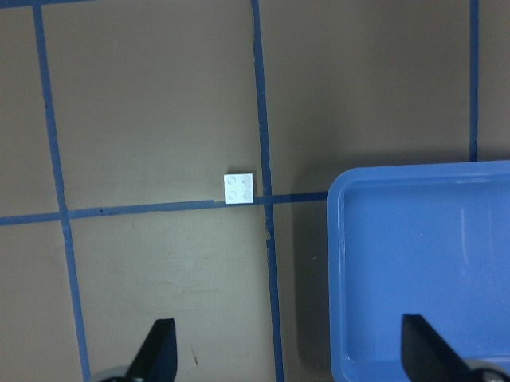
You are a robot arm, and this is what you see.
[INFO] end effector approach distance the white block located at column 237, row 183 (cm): 25.8
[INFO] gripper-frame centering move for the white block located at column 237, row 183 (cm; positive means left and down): +3.6, -3.9
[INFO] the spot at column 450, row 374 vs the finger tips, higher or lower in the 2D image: lower
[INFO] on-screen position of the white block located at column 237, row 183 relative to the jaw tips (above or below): above
